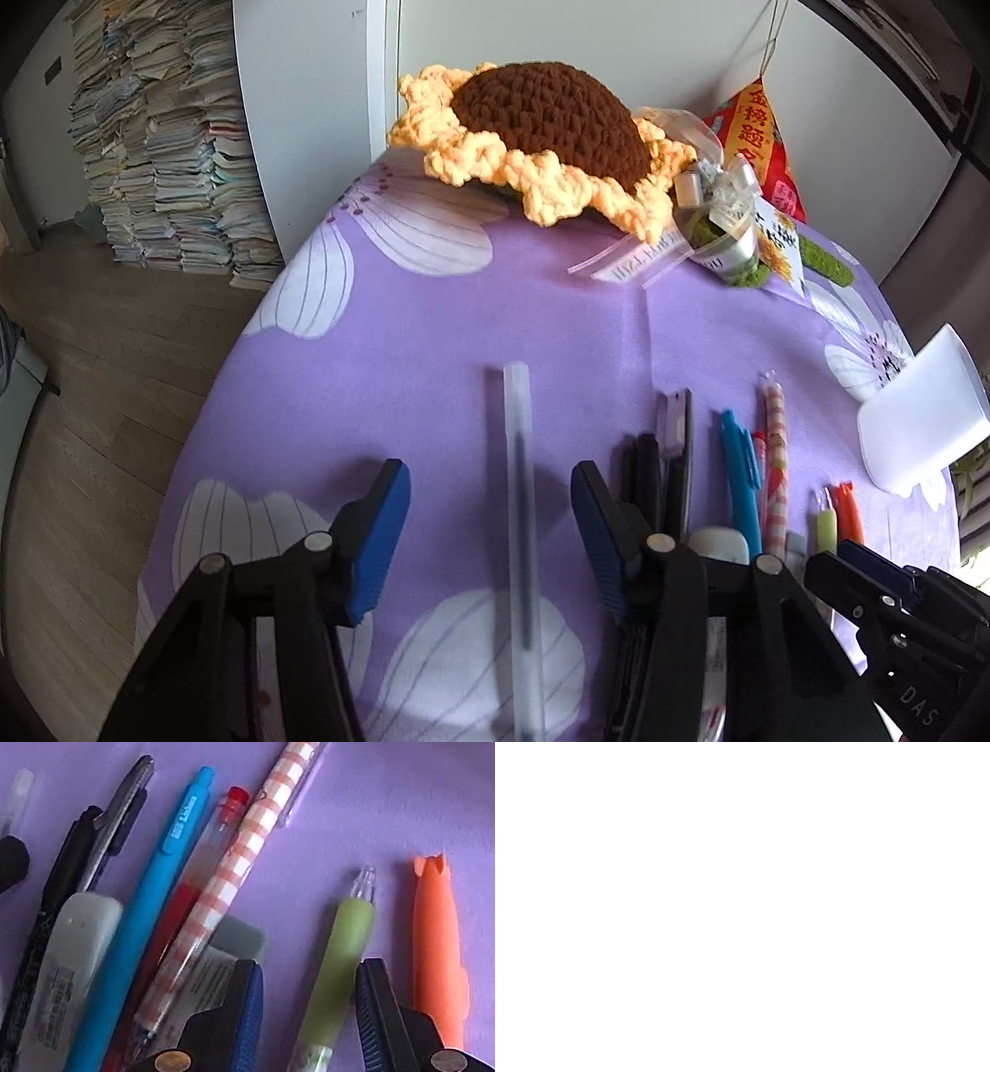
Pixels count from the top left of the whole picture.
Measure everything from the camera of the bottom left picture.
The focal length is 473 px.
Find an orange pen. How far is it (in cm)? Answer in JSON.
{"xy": [437, 933], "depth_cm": 12.2}
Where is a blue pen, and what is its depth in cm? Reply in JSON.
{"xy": [152, 910], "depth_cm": 14.2}
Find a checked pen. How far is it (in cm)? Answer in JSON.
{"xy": [251, 842], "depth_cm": 15.0}
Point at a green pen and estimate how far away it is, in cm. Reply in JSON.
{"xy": [336, 987], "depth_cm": 12.4}
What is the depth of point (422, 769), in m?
0.160
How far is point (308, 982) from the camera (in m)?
0.133
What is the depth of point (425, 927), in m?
0.125
